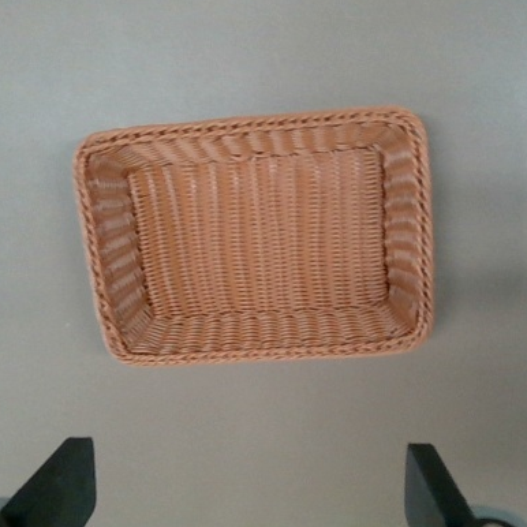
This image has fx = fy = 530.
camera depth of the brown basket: 20 in.
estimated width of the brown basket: 9 in.
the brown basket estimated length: 14 in.
